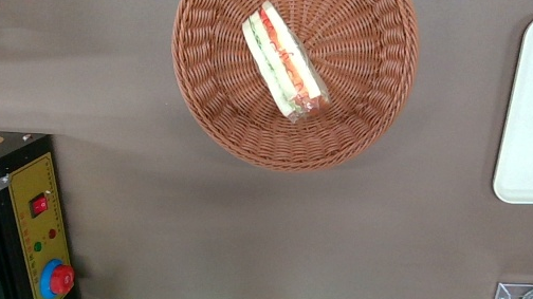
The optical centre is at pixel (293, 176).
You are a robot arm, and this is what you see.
> Find the sandwich in the camera frame (x right, y up, z backward) and report its coordinates in centimeters.
[-0.8, 12.7, -45.1]
